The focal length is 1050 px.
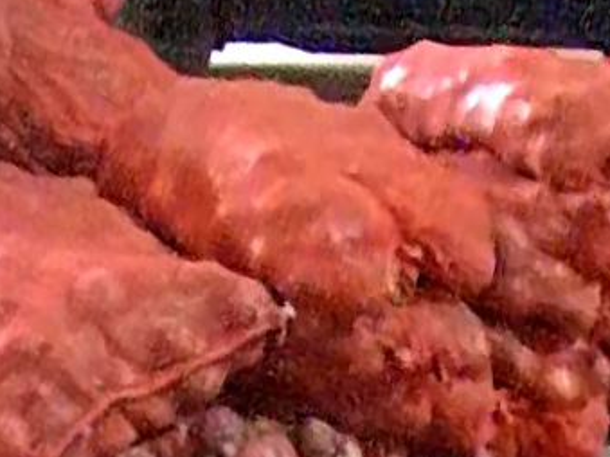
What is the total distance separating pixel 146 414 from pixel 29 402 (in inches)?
5.37

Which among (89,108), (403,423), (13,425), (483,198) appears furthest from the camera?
(89,108)

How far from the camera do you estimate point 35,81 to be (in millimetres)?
1866

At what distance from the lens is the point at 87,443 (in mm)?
1206

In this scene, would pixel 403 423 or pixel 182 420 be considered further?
pixel 403 423

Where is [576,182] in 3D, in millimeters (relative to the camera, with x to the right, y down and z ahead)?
(397, -67, 1550)

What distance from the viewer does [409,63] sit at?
75.40 inches

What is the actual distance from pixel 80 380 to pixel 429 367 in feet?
1.488

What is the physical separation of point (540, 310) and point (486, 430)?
0.617ft

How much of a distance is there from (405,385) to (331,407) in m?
0.102

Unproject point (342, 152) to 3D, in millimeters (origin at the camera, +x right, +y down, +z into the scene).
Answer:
(55, -111, 1540)

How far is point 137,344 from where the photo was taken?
1254 mm

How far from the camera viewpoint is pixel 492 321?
4.946ft

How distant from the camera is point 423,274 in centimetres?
142.6

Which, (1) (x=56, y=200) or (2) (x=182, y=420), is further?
(1) (x=56, y=200)

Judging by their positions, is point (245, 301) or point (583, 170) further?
point (583, 170)

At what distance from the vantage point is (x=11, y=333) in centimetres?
124.3

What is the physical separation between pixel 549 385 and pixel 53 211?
754mm

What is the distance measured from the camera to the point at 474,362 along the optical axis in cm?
139.8

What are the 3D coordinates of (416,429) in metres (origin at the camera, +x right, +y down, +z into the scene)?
(0.148, 0.266, 1.393)

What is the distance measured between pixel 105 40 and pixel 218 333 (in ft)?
2.423

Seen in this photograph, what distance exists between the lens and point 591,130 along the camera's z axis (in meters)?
1.607

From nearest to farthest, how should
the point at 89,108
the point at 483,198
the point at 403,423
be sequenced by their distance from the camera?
the point at 403,423, the point at 483,198, the point at 89,108
